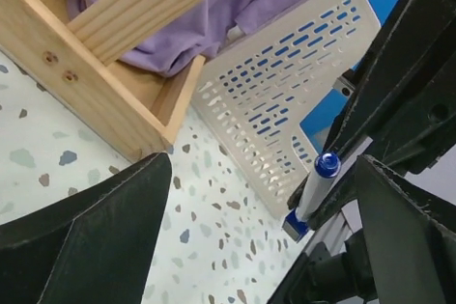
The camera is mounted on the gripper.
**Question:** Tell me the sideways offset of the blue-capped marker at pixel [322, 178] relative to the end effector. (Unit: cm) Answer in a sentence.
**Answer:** The sideways correction needed to align the end effector with the blue-capped marker at pixel [322, 178] is 2.3 centimetres to the right.

